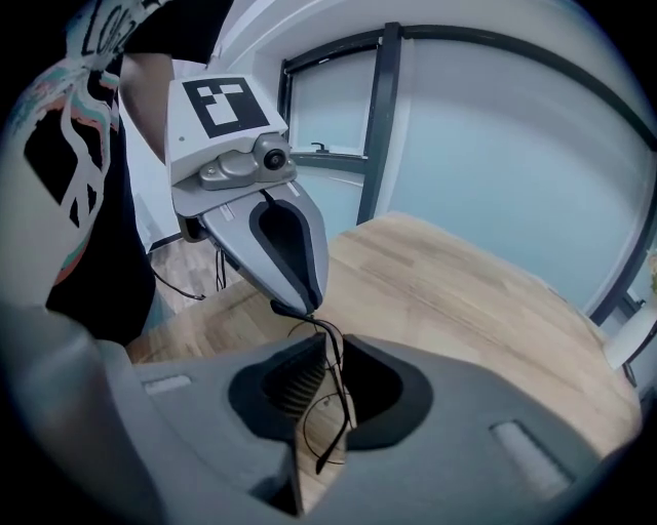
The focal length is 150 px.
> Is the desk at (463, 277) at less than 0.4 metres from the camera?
yes
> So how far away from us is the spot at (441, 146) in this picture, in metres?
0.581 metres
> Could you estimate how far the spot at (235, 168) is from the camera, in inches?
3.5 inches
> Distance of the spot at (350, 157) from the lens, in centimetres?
87.4 centimetres
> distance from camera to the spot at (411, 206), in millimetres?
826 millimetres
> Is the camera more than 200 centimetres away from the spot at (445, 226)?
no
